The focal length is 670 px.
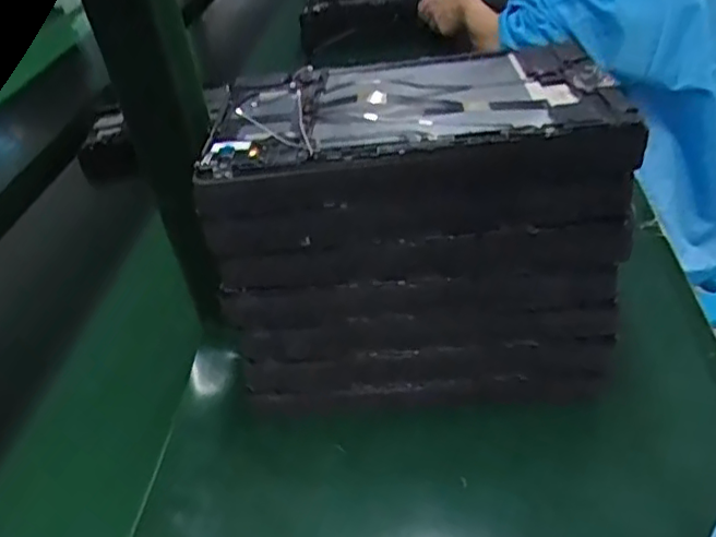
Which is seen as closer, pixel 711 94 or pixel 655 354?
pixel 655 354

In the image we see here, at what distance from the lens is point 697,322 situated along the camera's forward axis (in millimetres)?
523

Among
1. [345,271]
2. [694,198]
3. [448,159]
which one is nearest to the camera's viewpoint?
[448,159]

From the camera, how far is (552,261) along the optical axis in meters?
0.399

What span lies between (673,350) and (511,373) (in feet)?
0.397

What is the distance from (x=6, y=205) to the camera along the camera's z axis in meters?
0.854

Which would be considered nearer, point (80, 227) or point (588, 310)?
point (588, 310)

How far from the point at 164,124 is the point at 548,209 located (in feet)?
0.838

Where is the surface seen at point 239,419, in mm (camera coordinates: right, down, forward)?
(-83, 106, 472)

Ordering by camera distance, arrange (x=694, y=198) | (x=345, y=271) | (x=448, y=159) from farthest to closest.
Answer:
(x=694, y=198) > (x=345, y=271) > (x=448, y=159)

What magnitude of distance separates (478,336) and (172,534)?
0.745ft

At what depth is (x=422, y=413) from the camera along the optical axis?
453 mm

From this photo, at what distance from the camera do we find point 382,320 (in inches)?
17.04

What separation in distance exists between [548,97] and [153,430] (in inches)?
13.92

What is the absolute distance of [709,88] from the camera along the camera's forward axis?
0.869m

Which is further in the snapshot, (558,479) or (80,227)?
(80,227)

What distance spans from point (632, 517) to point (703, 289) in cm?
59.6

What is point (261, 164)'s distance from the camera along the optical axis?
377 mm

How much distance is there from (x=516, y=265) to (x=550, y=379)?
3.71 inches

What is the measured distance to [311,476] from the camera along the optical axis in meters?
0.441

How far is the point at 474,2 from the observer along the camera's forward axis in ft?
3.483

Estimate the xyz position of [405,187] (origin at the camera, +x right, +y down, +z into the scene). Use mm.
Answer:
(27, -46, 378)

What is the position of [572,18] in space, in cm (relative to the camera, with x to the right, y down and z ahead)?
(29.1, -34.0, 91.4)
